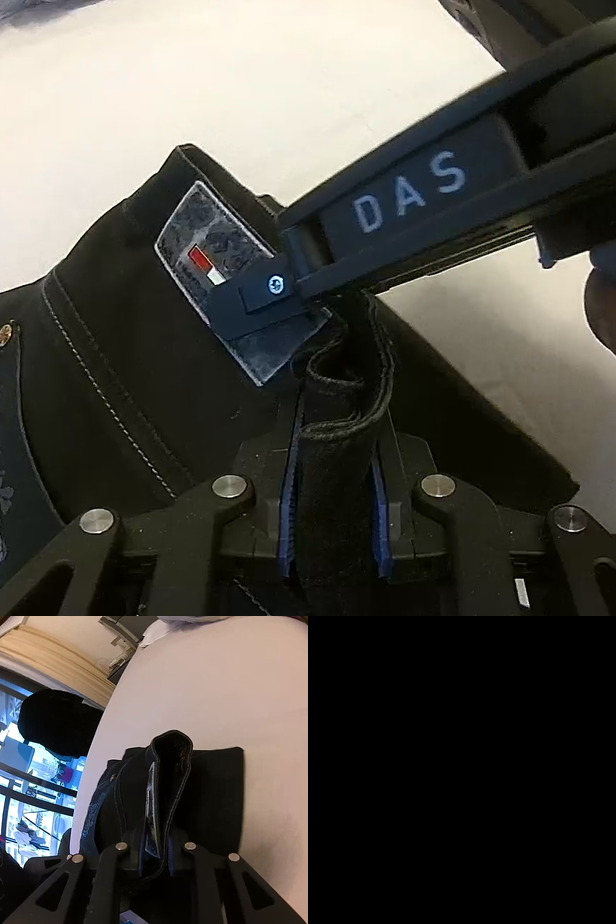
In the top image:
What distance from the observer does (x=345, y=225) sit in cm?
7.7

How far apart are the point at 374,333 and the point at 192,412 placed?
0.063 meters

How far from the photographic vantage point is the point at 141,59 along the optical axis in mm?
377

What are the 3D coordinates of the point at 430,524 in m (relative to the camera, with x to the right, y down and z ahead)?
(0.021, 0.038, 0.068)

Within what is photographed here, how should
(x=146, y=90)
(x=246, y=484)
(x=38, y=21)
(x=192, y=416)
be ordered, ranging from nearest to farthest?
(x=246, y=484) < (x=192, y=416) < (x=146, y=90) < (x=38, y=21)

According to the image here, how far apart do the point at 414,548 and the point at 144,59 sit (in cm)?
46.5

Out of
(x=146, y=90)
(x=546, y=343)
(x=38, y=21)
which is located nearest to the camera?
(x=546, y=343)

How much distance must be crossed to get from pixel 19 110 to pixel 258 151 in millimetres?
296

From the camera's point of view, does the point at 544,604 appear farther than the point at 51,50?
No

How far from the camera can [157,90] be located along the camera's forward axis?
1.099 ft

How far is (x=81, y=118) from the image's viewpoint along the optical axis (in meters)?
0.323

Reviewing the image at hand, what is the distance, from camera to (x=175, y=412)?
0.427 feet

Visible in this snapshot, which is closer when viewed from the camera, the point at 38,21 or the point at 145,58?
the point at 145,58

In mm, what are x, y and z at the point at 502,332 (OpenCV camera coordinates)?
(95, 12, 202)

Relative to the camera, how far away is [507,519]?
0.066m

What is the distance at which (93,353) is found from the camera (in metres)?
0.143

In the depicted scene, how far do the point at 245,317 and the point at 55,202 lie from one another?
0.237 metres

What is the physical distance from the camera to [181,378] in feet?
0.438

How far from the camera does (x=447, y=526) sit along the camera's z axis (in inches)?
2.60

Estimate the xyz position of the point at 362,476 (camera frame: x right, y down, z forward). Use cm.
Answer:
(1.0, 3.4, 8.3)

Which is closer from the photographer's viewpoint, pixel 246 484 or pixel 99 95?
pixel 246 484

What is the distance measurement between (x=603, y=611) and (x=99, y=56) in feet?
1.821

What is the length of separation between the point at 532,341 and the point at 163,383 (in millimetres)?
169
